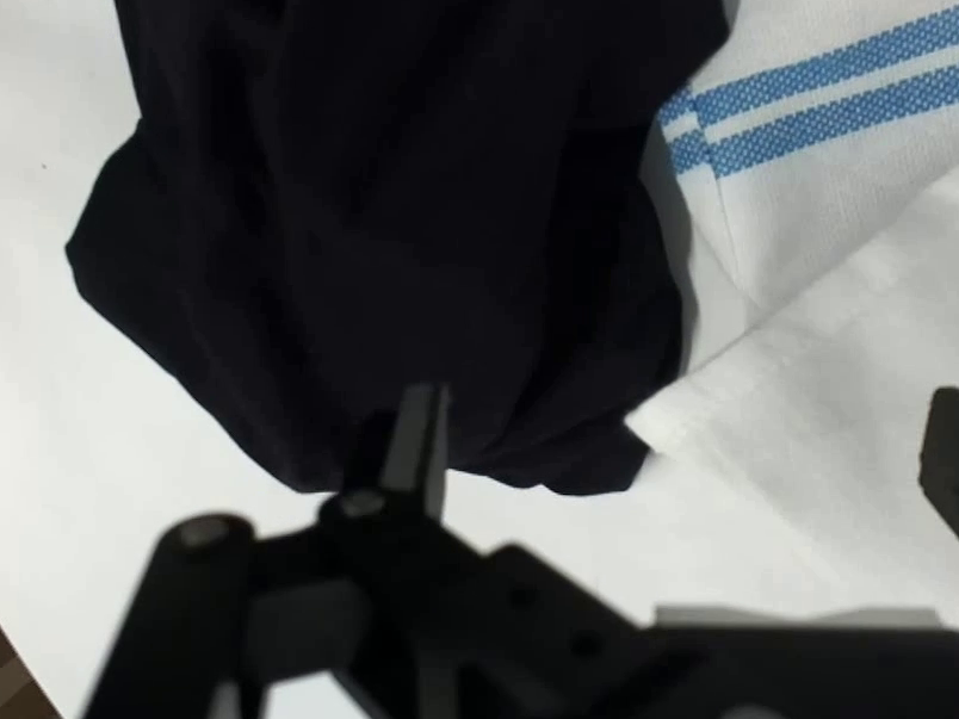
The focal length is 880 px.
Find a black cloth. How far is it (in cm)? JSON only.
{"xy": [369, 227], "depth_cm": 22.7}
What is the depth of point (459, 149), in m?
0.222
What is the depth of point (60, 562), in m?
0.606
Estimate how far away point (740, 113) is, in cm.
25.3
